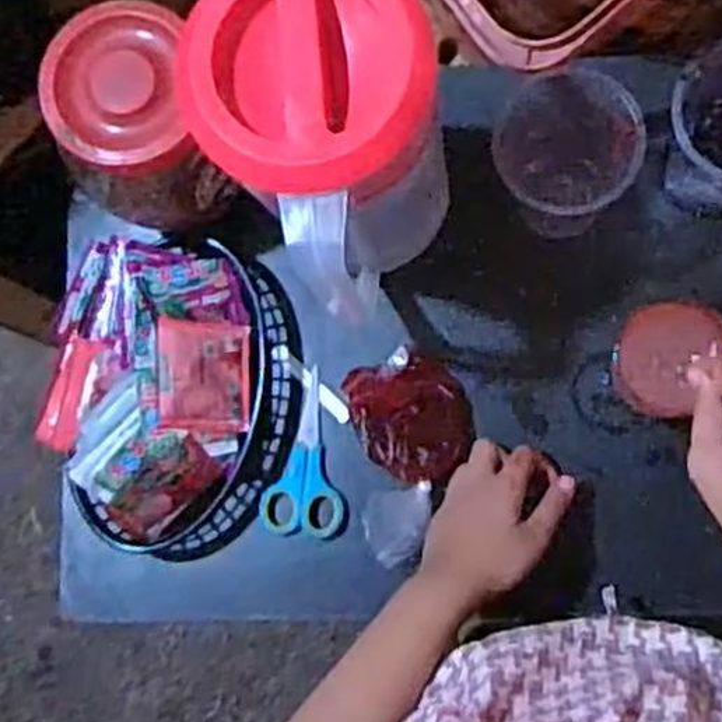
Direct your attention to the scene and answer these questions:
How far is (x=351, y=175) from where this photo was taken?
1.581 ft

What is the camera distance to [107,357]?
2.189 ft

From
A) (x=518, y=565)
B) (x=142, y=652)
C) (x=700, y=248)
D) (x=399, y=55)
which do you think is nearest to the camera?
(x=399, y=55)

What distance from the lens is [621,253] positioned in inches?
26.27

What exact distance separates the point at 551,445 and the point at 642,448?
0.062m

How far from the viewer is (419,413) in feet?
2.126

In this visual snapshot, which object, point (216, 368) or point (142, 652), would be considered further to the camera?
point (142, 652)

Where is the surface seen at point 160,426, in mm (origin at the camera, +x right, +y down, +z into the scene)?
(-129, 42, 632)

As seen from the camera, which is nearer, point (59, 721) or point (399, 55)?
point (399, 55)

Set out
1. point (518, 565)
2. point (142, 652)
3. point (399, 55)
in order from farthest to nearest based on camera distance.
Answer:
point (142, 652), point (518, 565), point (399, 55)

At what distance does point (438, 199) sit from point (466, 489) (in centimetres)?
20.1

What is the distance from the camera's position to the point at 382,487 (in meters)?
0.656

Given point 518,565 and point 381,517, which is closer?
point 518,565

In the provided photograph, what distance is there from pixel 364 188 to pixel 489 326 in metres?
0.222

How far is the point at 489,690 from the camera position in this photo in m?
0.465

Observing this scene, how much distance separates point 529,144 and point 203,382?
0.899 feet

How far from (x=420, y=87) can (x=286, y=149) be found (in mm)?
73

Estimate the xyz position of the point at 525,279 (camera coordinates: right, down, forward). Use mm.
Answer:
(117, -58, 680)

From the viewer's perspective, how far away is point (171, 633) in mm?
1415

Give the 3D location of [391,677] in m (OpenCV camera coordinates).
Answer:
(0.017, 0.174, 0.524)

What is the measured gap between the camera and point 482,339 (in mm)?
679

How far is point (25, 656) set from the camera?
4.732 ft

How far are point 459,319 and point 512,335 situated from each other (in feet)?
0.129
